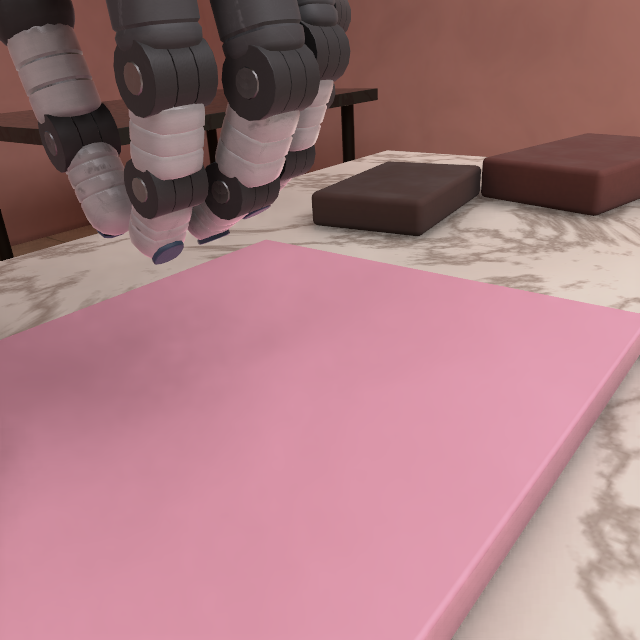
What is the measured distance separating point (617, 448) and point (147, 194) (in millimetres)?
221

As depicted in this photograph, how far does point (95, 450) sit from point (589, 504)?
0.653 feet

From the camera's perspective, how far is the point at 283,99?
18.7 centimetres

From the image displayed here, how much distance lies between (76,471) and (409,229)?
396mm

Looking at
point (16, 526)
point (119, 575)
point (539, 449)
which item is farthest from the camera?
point (539, 449)

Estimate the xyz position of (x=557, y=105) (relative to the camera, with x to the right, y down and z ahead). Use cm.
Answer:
(110.4, -99.7, 279.5)

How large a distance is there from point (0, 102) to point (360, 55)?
1.971m

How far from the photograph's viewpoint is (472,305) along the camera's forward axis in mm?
363

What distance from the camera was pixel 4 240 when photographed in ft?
8.467

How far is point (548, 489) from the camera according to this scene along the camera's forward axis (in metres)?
0.237

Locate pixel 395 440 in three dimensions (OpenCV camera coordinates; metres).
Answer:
(0.031, 0.049, 0.244)

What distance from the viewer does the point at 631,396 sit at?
0.983 feet

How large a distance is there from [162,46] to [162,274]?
350 millimetres

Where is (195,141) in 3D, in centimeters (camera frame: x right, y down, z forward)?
(-4.0, -5.7, 19.1)

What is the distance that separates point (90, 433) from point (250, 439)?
2.81 inches

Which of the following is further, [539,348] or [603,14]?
[603,14]

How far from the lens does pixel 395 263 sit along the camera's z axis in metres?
0.498

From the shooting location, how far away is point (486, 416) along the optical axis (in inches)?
10.08

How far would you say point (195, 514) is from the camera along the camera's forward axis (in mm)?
211

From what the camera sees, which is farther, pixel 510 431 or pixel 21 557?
pixel 510 431

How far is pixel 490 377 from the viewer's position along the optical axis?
285 millimetres

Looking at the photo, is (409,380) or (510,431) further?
(409,380)

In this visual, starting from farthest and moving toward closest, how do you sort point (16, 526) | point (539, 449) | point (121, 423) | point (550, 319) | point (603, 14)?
point (603, 14), point (550, 319), point (121, 423), point (539, 449), point (16, 526)
